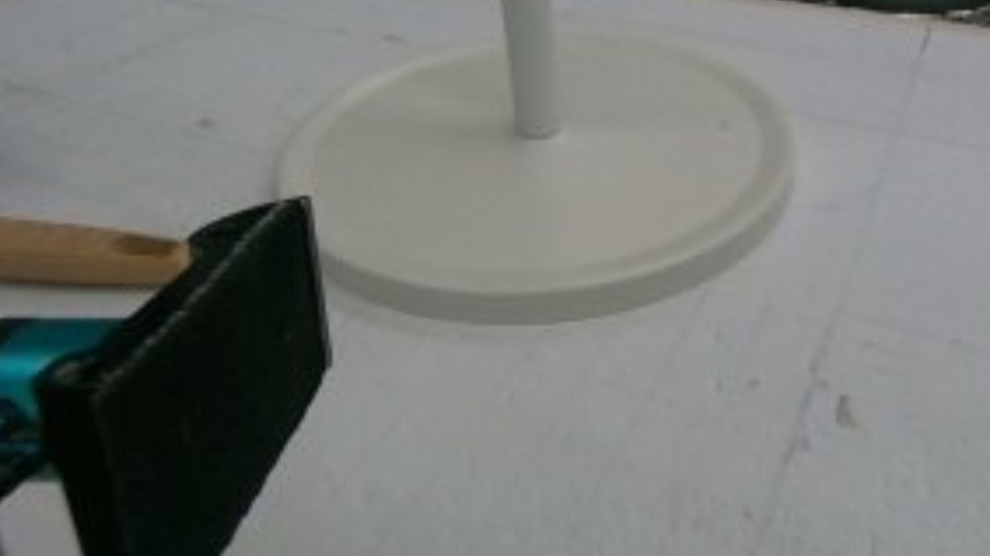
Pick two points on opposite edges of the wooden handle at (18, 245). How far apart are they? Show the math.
Real size ≈ 2.0 cm
Edges: (16, 276), (21, 220)
Size in the image = √((21 − 16)² + (276 − 220)²) = 56 px
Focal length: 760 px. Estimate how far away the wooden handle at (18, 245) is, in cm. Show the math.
Depth = focal length × real size / size in the image = 760 × 2.0 / 56 = 27.1 cm
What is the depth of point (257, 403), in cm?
7.5
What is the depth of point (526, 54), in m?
0.289
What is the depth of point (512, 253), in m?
0.247
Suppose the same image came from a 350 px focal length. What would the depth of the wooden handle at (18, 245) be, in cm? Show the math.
Depth = focal length × real size / size in the image = 350 × 2.0 / 56 = 12.5 cm
